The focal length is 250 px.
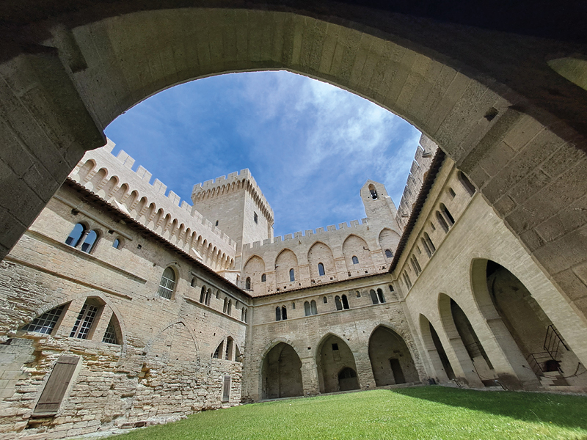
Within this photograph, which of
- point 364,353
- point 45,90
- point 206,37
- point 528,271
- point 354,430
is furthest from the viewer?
point 364,353

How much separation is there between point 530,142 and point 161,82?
354cm

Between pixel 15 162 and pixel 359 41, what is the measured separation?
10.0ft

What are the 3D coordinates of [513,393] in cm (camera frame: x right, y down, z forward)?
(672, 530, 766)

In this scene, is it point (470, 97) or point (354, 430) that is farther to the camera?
point (354, 430)

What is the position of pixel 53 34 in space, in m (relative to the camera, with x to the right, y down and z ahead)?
(-1.76, -1.37, 1.85)

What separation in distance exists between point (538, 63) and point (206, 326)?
1583 cm

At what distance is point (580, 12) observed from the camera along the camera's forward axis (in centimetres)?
227

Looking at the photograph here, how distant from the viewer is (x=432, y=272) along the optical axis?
11914mm

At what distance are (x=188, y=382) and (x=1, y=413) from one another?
6.62 m

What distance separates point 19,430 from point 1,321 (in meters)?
2.90

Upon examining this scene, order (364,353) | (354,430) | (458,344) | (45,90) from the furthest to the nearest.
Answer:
(364,353) → (458,344) → (354,430) → (45,90)

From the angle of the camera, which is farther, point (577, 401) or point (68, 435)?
point (68, 435)

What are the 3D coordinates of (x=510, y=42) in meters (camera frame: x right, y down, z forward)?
(2.04, -1.68, 2.36)

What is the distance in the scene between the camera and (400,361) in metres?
18.6

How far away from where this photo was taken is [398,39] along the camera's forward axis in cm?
238

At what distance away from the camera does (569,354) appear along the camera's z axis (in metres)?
9.33

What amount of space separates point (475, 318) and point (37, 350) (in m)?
14.4

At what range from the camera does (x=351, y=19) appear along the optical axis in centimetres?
252

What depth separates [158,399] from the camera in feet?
34.0

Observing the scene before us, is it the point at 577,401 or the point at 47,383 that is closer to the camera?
the point at 577,401

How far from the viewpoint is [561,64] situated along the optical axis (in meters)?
2.17

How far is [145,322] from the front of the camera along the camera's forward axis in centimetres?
1067
